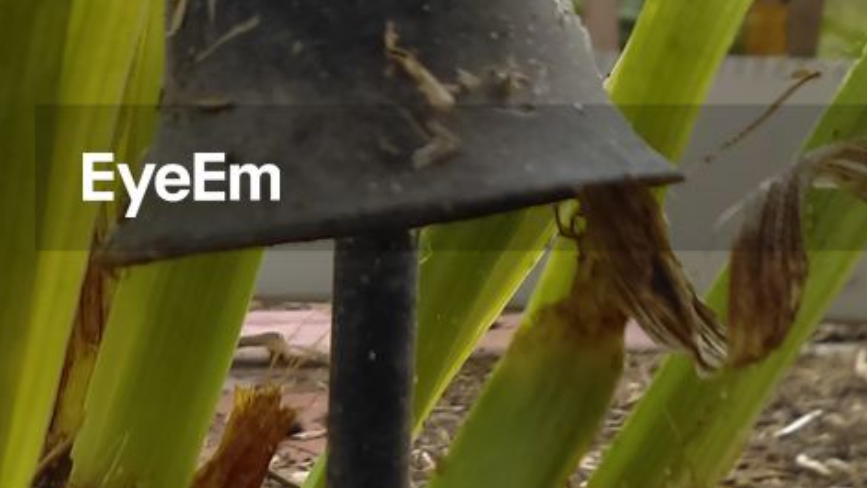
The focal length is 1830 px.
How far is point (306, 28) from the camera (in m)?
0.23
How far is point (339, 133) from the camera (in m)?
0.22
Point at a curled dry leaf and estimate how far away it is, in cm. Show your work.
Position in the image: (647, 271)
Endpoints: (589, 190), (713, 369)
Size in pixels = √((713 - 589)² + (369 - 190)²) = 218 px
Actual size ≈ 2.9 cm
Distance from the camera = focal length × actual size / size in pixels = 1830 × 2.9 / 218 = 24.3 cm
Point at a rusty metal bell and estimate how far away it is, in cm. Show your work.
Position in the image: (370, 56)
Endpoints: (162, 98), (578, 23)
Size in pixels = √((578 - 162)² + (98 - 23)²) = 423 px
Actual size ≈ 5.3 cm
Distance from the camera = focal length × actual size / size in pixels = 1830 × 5.3 / 423 = 22.9 cm
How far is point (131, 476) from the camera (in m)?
0.29
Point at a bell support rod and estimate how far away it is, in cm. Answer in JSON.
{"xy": [370, 395], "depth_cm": 26.9}
